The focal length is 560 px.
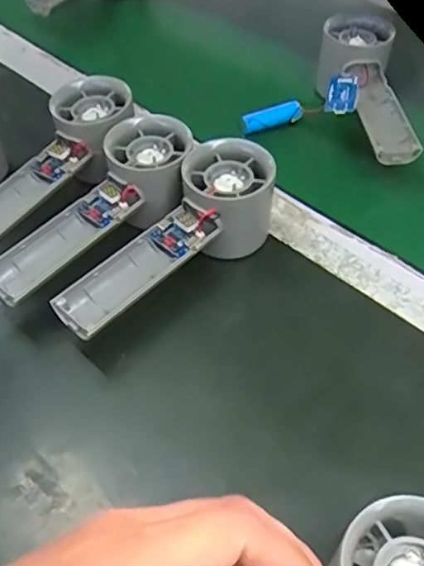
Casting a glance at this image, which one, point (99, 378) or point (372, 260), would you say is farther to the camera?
point (372, 260)

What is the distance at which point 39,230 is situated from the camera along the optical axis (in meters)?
0.349

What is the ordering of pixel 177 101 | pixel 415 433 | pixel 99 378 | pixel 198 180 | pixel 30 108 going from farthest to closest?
1. pixel 177 101
2. pixel 30 108
3. pixel 198 180
4. pixel 99 378
5. pixel 415 433

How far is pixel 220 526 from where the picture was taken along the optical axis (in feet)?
0.556

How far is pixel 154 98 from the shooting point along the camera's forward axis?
2.291ft

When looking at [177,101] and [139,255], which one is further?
[177,101]

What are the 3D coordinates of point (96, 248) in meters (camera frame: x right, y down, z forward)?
(-0.072, -0.021, 0.347)

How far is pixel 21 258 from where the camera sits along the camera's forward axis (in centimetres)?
34.3

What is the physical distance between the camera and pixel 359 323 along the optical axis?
1.106 feet

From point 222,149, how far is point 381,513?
23.4 centimetres

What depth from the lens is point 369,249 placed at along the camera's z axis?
378mm

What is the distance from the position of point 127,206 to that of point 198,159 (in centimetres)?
5.4

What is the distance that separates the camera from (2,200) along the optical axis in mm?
375

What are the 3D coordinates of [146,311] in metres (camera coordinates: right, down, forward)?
(-0.040, 0.017, 0.346)

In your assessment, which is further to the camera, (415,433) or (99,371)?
(99,371)

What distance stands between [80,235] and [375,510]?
0.238 metres

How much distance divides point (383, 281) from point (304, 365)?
0.084 meters

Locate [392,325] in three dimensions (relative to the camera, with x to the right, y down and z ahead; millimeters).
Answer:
(108, 26, 337)

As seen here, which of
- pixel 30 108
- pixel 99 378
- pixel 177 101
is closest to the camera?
pixel 99 378

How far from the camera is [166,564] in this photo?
0.528 feet

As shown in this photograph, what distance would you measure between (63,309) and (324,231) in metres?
0.185

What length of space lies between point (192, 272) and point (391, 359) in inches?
5.18

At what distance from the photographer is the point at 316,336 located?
332mm
